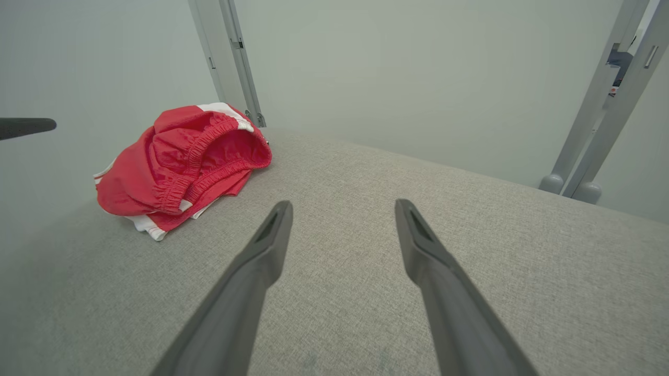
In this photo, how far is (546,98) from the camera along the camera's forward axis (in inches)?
19.65

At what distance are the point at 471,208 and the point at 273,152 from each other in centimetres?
31.8

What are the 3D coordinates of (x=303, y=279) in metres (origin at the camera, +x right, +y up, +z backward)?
(-0.027, -0.082, -0.228)

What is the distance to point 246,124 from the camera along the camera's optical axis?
35.0cm

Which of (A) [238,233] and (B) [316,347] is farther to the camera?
(A) [238,233]

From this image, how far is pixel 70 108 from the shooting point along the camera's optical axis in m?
0.586

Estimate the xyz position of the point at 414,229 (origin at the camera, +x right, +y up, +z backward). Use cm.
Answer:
(2.8, -1.5, -9.0)

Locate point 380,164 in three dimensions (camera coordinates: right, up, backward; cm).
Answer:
(7.1, 3.4, -39.4)

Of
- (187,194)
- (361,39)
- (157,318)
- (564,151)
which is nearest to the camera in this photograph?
(157,318)

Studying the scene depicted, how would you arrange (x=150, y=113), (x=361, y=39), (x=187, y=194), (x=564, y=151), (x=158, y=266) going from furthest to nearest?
(x=150, y=113) → (x=361, y=39) → (x=564, y=151) → (x=187, y=194) → (x=158, y=266)

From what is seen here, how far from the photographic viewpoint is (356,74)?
0.721m

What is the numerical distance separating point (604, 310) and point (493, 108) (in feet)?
1.601

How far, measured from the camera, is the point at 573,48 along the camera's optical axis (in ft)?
1.444

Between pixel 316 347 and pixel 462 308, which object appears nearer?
pixel 462 308

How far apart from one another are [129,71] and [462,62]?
83.7 cm

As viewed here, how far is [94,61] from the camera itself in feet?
1.981

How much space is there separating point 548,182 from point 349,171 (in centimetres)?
49.5

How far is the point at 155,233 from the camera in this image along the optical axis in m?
0.286

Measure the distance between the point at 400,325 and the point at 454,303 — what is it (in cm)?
14.2

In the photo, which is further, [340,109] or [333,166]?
[340,109]

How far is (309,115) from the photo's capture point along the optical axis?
0.901 m

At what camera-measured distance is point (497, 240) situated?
24.7 centimetres
